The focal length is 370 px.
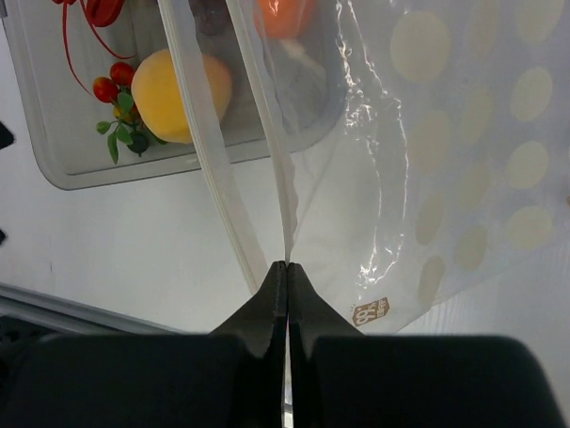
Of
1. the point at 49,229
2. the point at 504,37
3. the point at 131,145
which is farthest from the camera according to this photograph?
the point at 49,229

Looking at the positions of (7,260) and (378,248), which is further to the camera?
(7,260)

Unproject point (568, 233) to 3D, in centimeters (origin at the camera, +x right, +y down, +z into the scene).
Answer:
(21.2, 1.5, 26.8)

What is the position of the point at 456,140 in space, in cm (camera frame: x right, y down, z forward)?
(13.3, -5.7, 28.3)

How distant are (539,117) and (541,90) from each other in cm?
1.8

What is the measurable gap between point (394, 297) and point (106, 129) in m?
0.336

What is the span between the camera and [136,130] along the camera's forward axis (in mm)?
387

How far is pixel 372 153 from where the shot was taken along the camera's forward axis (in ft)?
0.978

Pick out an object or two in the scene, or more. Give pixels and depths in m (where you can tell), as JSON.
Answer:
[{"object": "zipper", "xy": [208, 172]}, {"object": "zip-top bag", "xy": [457, 152], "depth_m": 0.284}]

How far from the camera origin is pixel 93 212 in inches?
18.10

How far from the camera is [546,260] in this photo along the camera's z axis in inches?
10.90

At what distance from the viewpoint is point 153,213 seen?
42.2 centimetres

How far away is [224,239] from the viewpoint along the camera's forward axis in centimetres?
39.0

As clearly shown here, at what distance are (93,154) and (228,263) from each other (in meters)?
0.178

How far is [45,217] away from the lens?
1.628 feet

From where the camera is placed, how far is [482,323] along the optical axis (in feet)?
0.988

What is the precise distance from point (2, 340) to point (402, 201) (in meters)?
0.598

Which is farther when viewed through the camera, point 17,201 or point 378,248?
point 17,201
